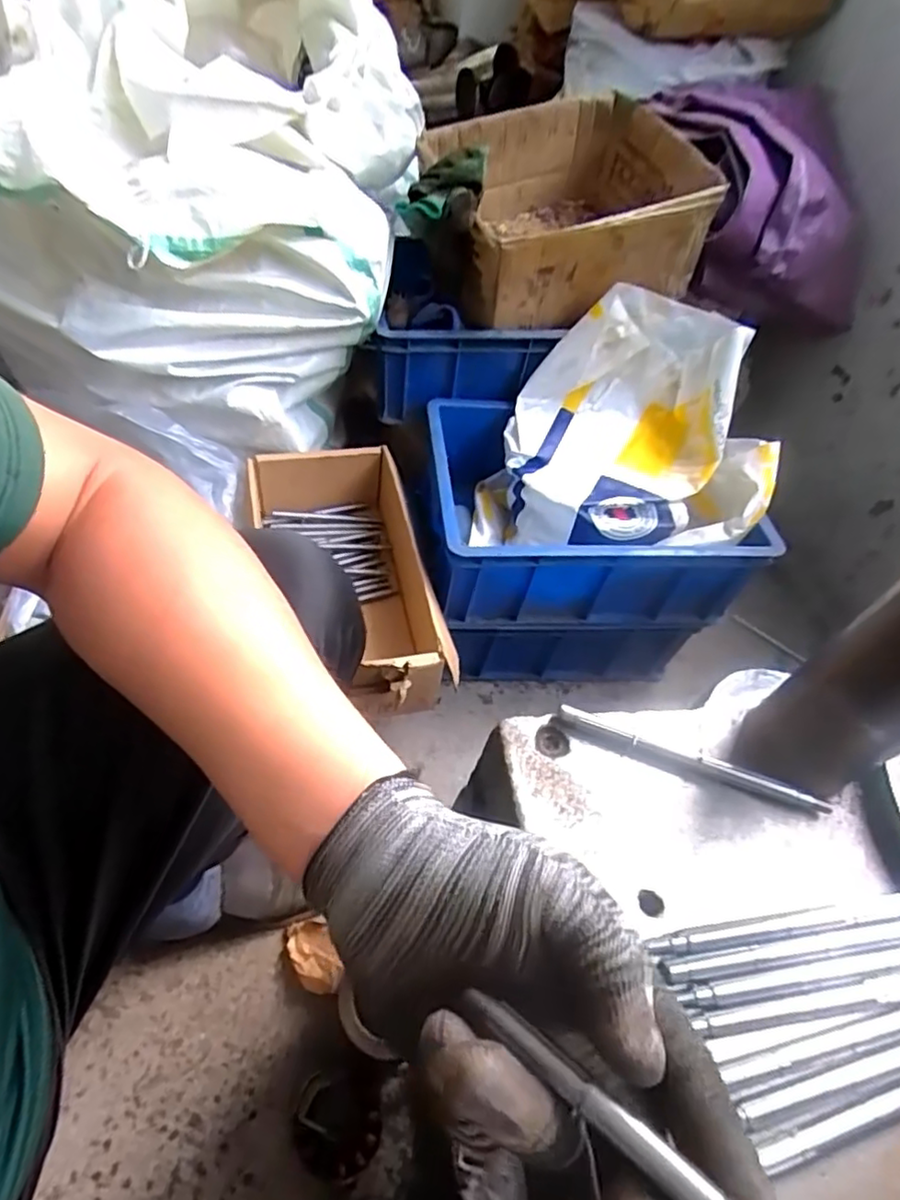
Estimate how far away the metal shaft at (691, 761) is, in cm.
39.8
